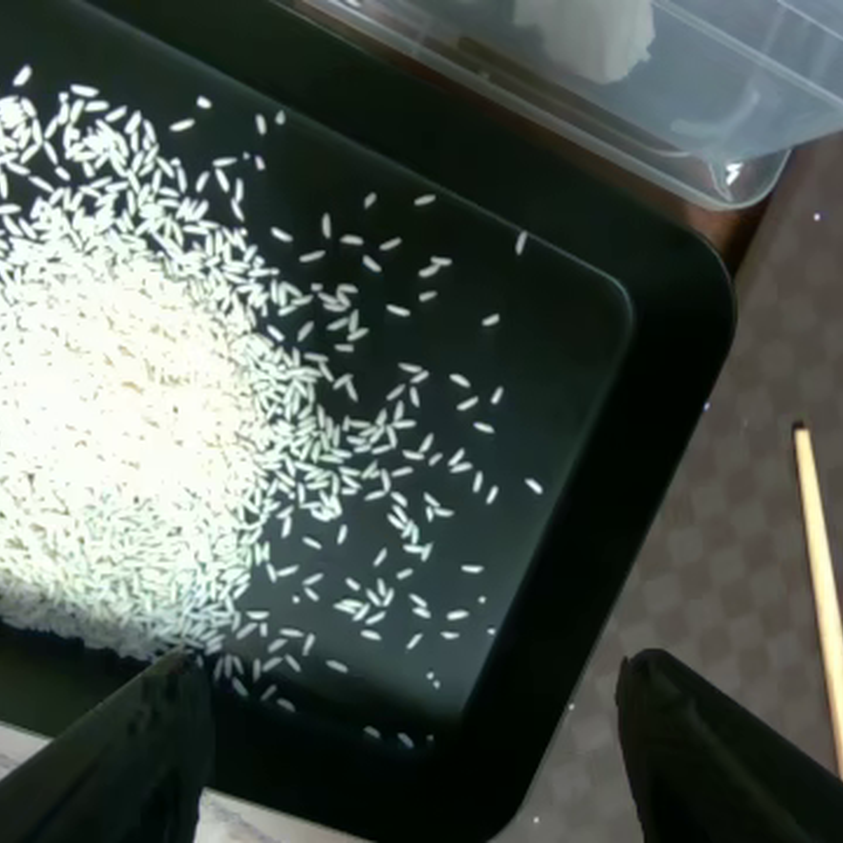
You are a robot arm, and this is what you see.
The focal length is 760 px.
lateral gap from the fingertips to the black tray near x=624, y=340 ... Right: 7.0cm
